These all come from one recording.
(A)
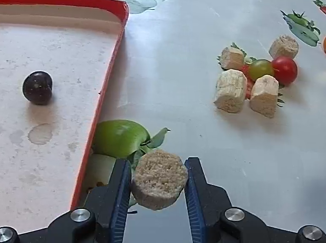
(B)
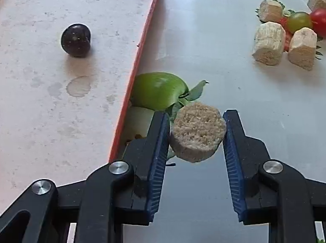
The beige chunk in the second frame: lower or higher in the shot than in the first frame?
higher
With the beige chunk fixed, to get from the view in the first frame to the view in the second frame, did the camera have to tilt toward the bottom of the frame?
yes
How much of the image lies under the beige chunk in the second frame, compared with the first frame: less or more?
more
